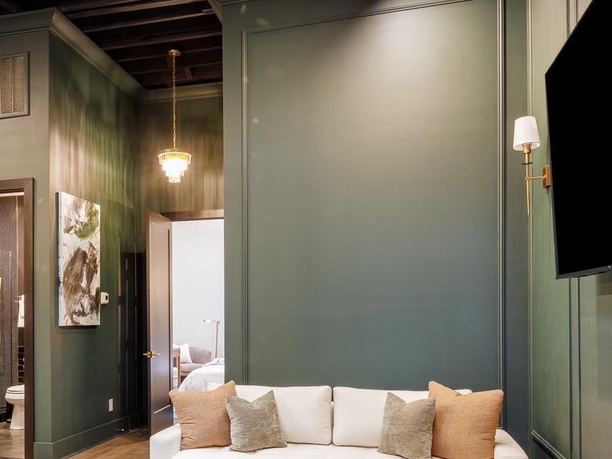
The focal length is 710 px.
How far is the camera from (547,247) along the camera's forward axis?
434 cm

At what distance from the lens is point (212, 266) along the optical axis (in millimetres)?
11320

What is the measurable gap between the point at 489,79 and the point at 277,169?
1.48 meters

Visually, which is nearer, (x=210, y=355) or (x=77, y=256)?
(x=77, y=256)

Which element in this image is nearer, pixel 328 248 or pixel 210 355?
pixel 328 248

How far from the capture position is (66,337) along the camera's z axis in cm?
581

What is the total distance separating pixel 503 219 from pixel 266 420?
6.64 feet

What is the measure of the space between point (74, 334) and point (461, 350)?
10.6 feet

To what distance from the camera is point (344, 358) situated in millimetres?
5004

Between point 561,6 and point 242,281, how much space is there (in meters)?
2.53

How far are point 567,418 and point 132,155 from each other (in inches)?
204

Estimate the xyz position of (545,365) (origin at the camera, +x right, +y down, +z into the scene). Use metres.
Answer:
(1.34, 0.80, 4.34)

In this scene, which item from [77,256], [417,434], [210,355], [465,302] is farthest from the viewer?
[210,355]

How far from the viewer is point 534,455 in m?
4.66

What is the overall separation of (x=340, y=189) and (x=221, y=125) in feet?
9.24

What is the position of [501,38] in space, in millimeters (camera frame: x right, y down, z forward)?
(1199, -1196, 5064)

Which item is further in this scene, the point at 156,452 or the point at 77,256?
the point at 77,256

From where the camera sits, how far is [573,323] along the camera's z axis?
3.70m

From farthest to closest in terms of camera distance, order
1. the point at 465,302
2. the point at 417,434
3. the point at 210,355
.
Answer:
the point at 210,355, the point at 465,302, the point at 417,434

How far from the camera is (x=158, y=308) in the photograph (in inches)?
287

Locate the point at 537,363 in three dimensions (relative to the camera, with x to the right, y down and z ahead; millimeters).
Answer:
(1366, 833, 4590)

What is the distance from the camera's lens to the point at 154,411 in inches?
276

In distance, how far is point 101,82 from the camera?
22.6ft
